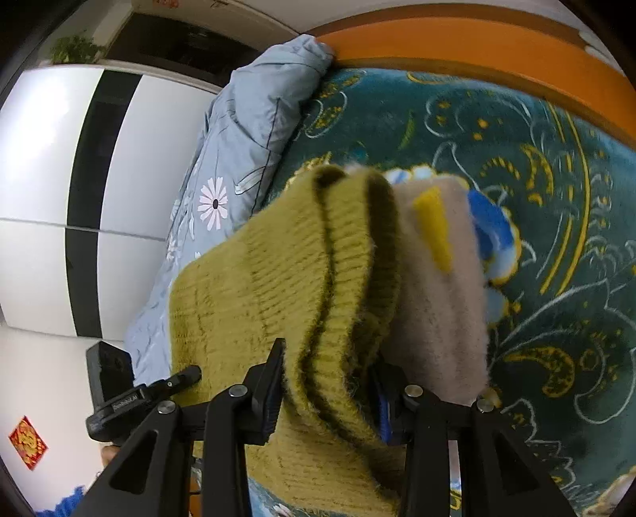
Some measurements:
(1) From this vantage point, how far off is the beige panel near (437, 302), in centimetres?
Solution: approx. 10.3 cm
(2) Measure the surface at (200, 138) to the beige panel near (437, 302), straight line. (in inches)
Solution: approx. 51.5 in
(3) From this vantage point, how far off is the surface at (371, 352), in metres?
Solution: approx. 0.093 m
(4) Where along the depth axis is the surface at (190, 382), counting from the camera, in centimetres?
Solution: approx. 21.6 cm
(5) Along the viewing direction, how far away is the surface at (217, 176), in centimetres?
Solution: approx. 47.1 cm
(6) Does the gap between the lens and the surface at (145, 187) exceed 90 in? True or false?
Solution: false
